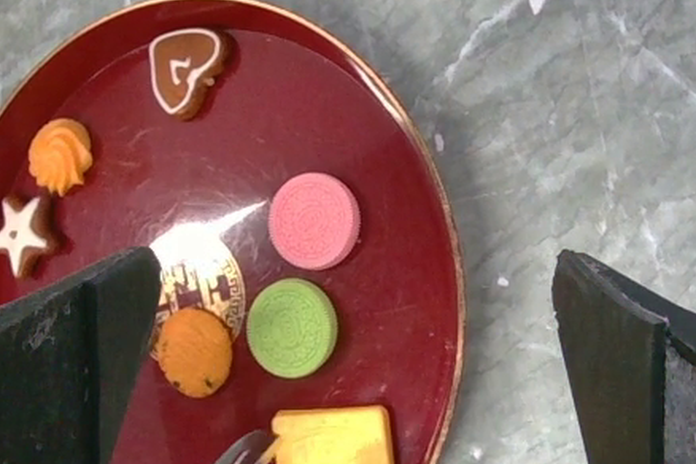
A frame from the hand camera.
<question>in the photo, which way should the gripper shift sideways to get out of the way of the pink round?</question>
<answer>Right</answer>
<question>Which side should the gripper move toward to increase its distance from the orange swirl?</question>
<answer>Right</answer>
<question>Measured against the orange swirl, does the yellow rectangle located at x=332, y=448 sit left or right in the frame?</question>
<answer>Right</answer>
